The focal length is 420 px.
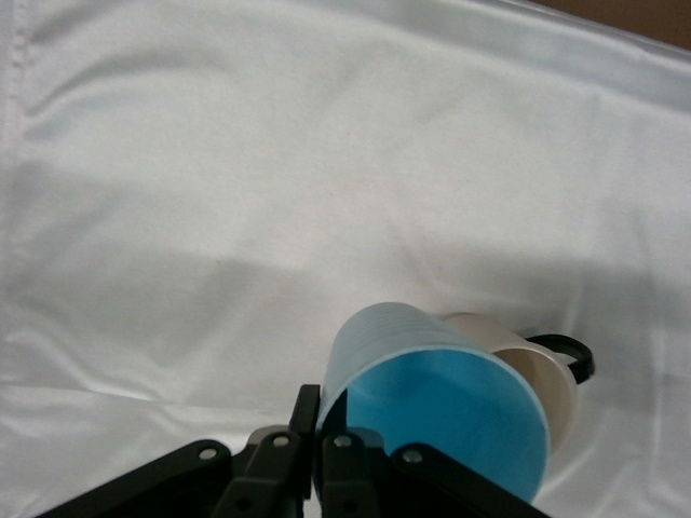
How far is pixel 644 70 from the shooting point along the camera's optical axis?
0.325 m

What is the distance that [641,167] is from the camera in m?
0.338

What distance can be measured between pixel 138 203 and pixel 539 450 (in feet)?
0.983

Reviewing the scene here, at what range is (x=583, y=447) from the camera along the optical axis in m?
0.373

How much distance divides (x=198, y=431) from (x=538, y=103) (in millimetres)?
378

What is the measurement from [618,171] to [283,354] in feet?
1.016

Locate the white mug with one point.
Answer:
(536, 372)

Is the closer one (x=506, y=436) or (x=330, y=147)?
(x=506, y=436)

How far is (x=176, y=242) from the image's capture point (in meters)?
0.317

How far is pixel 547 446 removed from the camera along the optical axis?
0.138m

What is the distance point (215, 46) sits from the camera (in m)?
0.299

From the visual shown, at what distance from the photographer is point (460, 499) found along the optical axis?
0.306 feet

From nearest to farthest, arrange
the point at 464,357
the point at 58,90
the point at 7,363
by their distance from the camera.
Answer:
1. the point at 464,357
2. the point at 58,90
3. the point at 7,363

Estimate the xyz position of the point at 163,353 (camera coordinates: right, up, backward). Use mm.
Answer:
(-146, -71, -329)

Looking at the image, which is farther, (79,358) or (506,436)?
(79,358)

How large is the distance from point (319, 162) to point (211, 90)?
0.093m

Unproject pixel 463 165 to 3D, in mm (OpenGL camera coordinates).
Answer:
(90, 77, -326)

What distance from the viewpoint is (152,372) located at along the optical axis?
0.331 m
